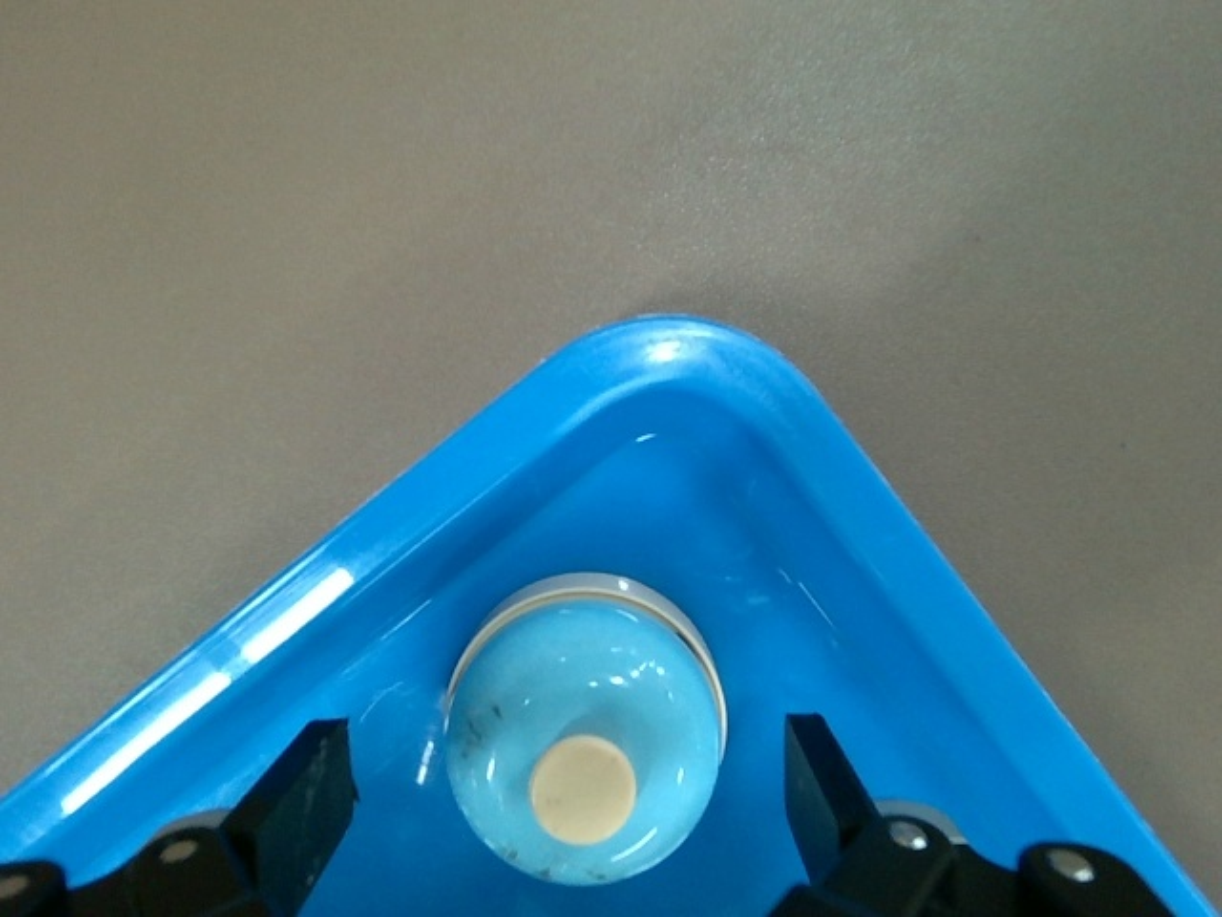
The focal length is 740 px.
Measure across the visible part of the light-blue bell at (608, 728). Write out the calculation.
Actual size ~ 5.7 cm
Edges: (447, 728), (724, 728)
Size in pixels = 724 - 447 = 277 px
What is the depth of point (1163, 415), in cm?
17.7
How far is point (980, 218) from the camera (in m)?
0.174
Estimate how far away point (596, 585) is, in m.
0.167
